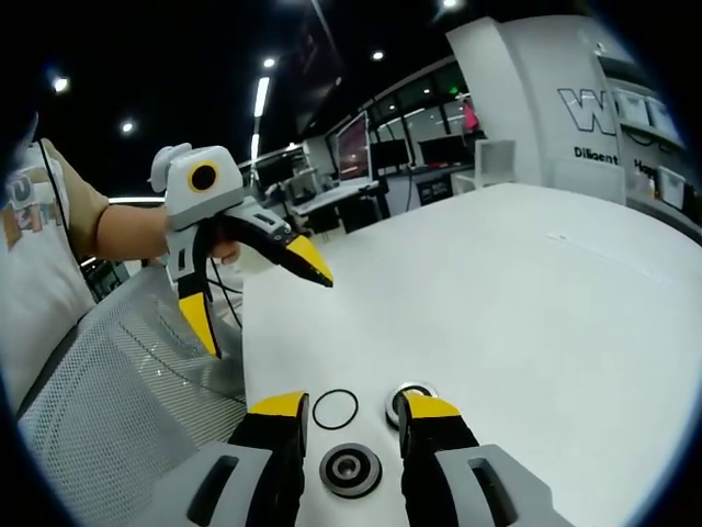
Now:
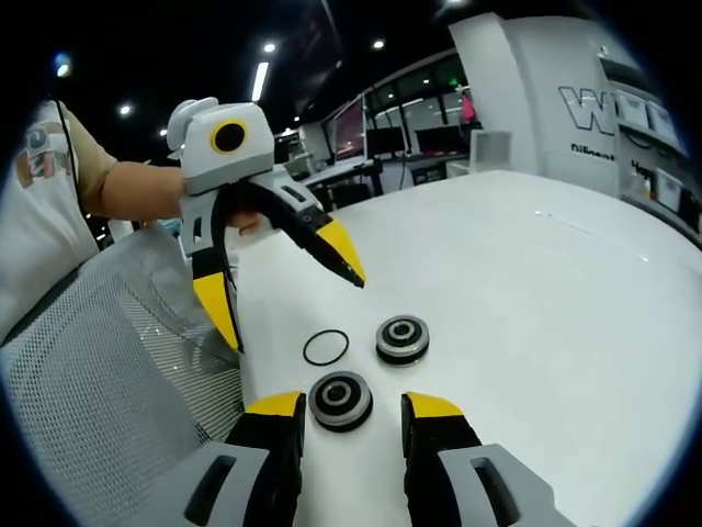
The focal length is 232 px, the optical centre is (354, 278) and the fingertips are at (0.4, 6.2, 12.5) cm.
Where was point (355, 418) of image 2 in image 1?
[365, 489]
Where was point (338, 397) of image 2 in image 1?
[348, 472]
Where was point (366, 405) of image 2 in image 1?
[376, 475]
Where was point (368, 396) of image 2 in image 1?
[377, 466]
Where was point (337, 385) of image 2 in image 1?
[346, 459]
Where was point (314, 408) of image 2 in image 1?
[325, 479]
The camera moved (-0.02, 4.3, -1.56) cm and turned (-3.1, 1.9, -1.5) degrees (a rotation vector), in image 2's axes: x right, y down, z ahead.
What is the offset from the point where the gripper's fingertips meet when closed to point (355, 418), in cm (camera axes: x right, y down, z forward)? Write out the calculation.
In image 1: (365, 489)
Lens distortion: too large to triangulate
Depth by eye ≈ 12.6 cm
Right of the camera ≈ 0.1 cm
Down from the camera ≈ 8.7 cm
Offset = (right, down, depth) − fingertips = (0.1, 8.7, 12.6) − (0.4, 6.2, 12.5) = (-0.3, 2.5, 0.1) cm
Between the fingers? no
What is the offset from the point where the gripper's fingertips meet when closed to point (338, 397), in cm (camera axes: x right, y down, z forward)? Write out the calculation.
In image 1: (348, 472)
Lens distortion: too large to triangulate
Depth by eye ≈ 13.4 cm
Right of the camera ≈ -1.0 cm
Down from the camera ≈ 7.6 cm
Offset = (right, down, depth) − fingertips = (-1.0, 7.6, 13.4) − (0.4, 6.2, 12.5) = (-1.4, 1.4, 0.9) cm
Between the fingers? maybe
